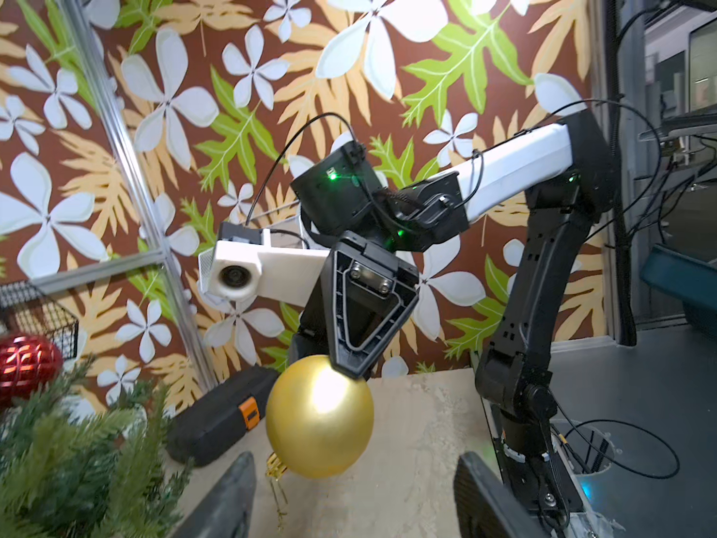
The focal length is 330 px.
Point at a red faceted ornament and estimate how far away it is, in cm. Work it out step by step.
Location: (21, 358)
Edges: (7, 335), (32, 392)
Span in pixels = √((32 − 7)² + (392 − 335)²) = 62 px
Physical span ≈ 4.5 cm
Distance = focal length × physical span ÷ span in pixels = 330 × 4.5 ÷ 62 = 24.0 cm
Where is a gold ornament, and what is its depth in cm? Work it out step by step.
Location: (318, 410)
Edges: (272, 389), (364, 449)
Span in pixels = √((364 − 272)² + (449 − 389)²) = 110 px
Physical span ≈ 5.5 cm
Distance = focal length × physical span ÷ span in pixels = 330 × 5.5 ÷ 110 = 16.5 cm
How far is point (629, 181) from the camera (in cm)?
58.1
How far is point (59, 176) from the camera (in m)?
0.659
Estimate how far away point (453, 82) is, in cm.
62.2
